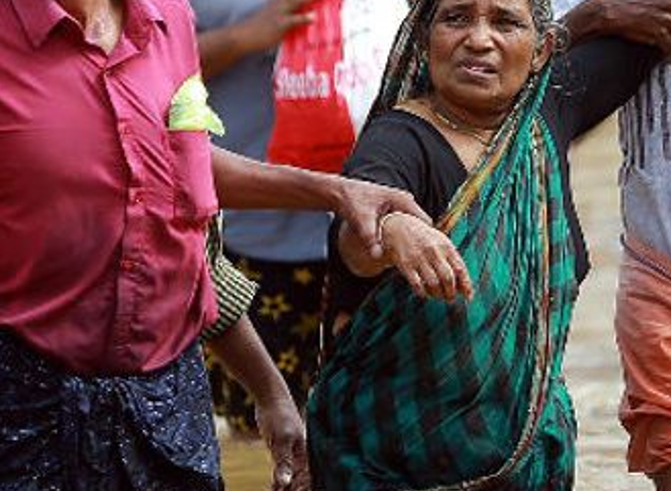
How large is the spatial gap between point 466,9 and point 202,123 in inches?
31.9

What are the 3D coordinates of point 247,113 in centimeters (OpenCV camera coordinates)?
(-22, -34, 1654)

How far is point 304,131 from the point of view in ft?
52.2

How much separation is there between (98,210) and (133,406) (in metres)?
0.39

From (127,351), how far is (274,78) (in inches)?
175

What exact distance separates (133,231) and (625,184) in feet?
6.38

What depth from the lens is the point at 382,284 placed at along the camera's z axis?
40.5ft

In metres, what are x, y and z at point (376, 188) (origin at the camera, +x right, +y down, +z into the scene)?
(0.08, -0.11, 11.98)

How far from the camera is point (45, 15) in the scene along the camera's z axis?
456 inches

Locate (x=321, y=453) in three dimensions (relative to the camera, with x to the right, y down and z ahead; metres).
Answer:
(-0.03, 0.41, 12.61)

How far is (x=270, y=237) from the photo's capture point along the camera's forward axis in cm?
1664

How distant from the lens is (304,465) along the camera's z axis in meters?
12.8

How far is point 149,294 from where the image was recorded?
11.8 metres

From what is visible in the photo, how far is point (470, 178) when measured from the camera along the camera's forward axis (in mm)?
12362

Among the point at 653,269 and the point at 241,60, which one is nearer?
the point at 653,269

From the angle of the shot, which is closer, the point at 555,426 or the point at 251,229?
the point at 555,426

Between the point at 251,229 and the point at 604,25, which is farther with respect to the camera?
the point at 251,229

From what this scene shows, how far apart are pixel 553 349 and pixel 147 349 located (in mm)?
1050

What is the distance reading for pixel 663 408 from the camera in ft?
42.7

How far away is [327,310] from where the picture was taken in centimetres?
1269

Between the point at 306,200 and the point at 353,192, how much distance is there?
0.19m
